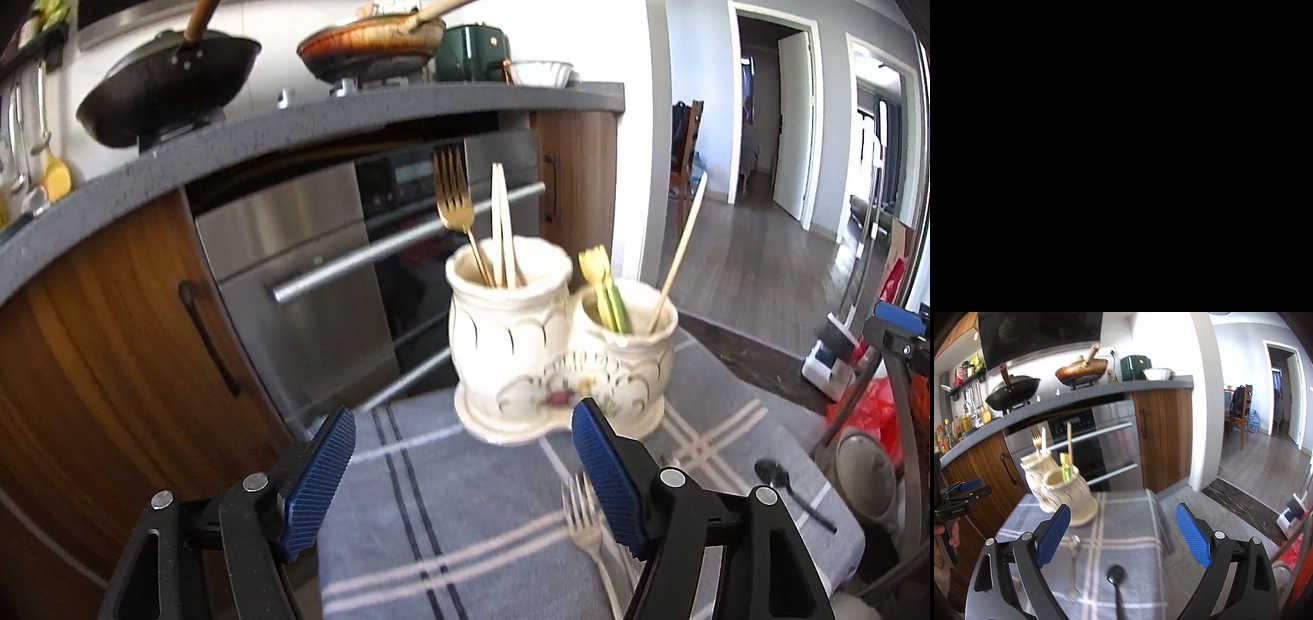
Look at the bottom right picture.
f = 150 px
(1) Could you check which is nearer to the camera, the holder @ [1062, 485] or point [1153, 398]?
Solution: holder @ [1062, 485]
(2) What distance is the black spoon @ [1116, 575] from the camera at (m)?
Solution: 0.188
(3) What distance is point [1237, 510] from the camera at (m)?
Solution: 0.742
(4) distance camera the silver fork @ [1074, 561]
Report lengths in m.
Solution: 0.223
